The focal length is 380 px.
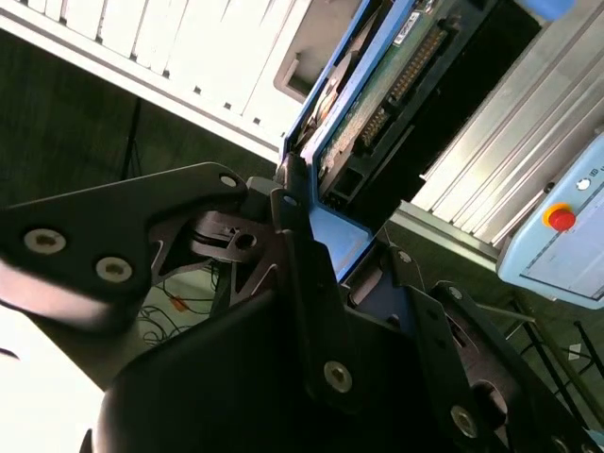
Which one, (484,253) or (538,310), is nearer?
(484,253)

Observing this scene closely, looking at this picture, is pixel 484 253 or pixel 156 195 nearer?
pixel 156 195

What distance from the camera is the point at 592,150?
1.472 feet

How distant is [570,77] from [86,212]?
54.3cm

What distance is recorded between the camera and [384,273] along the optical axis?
125mm

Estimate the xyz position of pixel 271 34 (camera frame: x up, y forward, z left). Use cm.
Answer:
(21.3, 41.9, 3.3)

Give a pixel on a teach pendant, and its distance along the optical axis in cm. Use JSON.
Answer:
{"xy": [557, 245], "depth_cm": 52.6}

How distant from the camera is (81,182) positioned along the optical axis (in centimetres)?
140.0

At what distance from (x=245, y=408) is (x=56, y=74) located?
1.470 metres

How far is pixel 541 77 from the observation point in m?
0.441

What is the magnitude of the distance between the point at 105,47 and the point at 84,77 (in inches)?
37.19

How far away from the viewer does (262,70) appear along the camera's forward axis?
0.440m

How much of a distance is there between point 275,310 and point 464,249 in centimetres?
55.7

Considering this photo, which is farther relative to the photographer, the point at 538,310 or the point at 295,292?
the point at 538,310

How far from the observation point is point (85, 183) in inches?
55.18

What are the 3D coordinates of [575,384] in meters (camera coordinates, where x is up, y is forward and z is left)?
(-0.582, 1.335, -0.991)

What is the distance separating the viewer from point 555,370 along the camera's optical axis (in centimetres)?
169.8

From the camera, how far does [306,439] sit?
0.202ft
